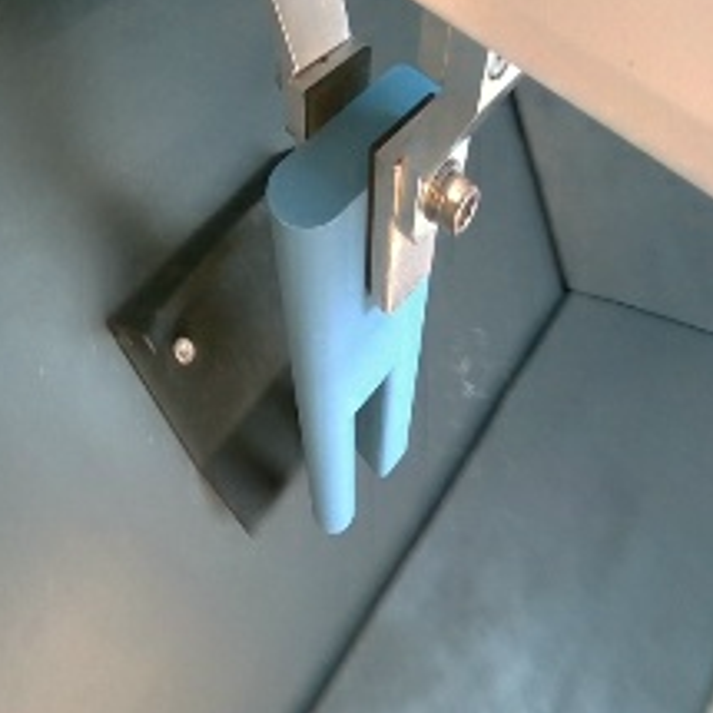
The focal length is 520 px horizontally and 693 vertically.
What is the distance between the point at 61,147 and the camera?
23.4 centimetres

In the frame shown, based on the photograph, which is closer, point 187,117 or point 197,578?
point 187,117

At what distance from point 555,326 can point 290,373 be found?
26.7cm

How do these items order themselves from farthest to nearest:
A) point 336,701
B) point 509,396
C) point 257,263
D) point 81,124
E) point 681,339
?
point 681,339 → point 509,396 → point 336,701 → point 257,263 → point 81,124

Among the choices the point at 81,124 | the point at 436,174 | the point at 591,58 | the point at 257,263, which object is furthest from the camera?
the point at 257,263

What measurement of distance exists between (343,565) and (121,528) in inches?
5.89

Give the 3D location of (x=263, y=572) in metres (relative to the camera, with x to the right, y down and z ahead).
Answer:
(-0.057, 0.099, 0.316)

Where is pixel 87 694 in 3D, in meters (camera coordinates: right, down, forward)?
(-0.137, 0.130, 0.259)

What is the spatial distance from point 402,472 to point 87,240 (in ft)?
0.780

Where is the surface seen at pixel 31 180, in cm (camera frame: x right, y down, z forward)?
(-14.8, -6.0, 22.8)

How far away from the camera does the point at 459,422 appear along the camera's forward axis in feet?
1.355

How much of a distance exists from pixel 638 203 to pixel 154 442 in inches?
15.88

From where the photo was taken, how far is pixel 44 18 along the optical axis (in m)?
0.226

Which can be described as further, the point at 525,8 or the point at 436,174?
the point at 436,174

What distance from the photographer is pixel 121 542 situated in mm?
263

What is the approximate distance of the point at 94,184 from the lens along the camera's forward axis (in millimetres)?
244

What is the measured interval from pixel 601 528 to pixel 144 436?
1.092 feet

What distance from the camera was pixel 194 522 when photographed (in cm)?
28.7

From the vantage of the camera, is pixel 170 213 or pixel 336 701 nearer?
pixel 170 213

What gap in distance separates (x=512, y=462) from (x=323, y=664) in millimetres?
183

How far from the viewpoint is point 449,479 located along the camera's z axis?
411 mm

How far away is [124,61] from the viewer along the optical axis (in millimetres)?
247

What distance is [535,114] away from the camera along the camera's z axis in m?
0.418
